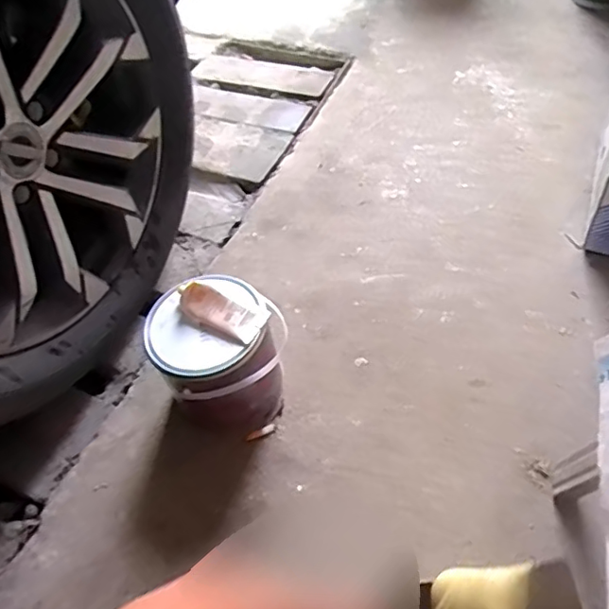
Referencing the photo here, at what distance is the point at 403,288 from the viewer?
0.941 meters

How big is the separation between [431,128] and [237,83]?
52.4 centimetres

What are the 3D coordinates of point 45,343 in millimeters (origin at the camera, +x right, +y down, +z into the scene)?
(-364, 55, 818)

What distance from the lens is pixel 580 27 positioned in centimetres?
141.0

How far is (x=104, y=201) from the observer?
878mm

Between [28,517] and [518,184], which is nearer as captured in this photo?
[28,517]

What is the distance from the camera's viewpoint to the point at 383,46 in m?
1.464

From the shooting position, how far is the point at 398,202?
1.079 metres

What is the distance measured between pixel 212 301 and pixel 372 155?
0.596 metres

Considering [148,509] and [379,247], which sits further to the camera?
[379,247]

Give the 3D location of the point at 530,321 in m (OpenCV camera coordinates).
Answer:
(0.357, 0.027, 0.870)

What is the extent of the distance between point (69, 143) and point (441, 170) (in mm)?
685

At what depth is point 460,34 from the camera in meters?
1.459

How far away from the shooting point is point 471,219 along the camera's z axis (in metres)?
1.032

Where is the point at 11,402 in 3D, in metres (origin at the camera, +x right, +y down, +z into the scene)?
(-0.384, 0.128, 0.769)

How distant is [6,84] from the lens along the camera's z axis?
692mm

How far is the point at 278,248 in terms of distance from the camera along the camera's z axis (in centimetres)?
104.4

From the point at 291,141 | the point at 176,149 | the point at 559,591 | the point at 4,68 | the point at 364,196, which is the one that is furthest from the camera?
the point at 291,141

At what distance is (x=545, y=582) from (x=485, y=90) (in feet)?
4.225

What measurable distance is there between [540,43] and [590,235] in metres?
0.730

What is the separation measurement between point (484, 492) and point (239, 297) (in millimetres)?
404

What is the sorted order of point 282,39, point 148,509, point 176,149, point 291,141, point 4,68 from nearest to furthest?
point 4,68
point 148,509
point 176,149
point 291,141
point 282,39
